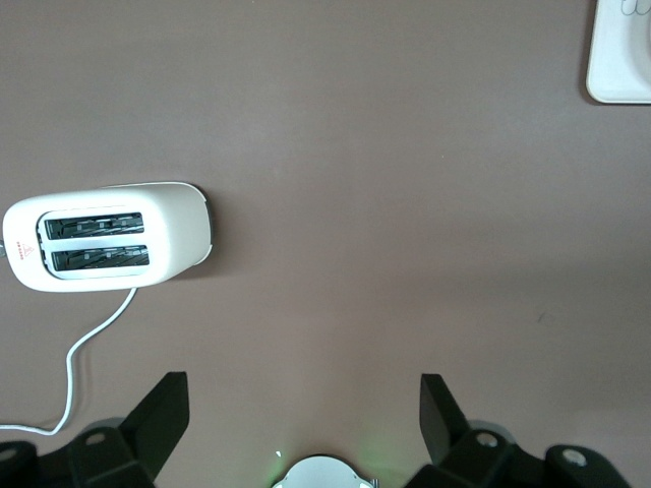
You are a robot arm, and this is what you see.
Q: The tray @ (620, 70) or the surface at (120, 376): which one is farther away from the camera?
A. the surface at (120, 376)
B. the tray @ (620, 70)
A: A
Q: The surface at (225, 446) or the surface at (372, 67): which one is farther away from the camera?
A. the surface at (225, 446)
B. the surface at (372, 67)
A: A
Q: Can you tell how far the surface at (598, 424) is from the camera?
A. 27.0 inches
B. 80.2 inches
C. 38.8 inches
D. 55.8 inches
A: A
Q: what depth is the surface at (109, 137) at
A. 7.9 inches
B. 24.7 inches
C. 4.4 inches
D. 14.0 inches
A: B
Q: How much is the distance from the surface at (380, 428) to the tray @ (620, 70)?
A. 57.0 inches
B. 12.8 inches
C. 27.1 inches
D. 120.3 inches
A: C
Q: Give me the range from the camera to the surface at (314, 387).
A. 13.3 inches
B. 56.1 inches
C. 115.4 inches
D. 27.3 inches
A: D
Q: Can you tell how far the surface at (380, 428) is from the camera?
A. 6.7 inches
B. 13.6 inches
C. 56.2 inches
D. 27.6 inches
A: D
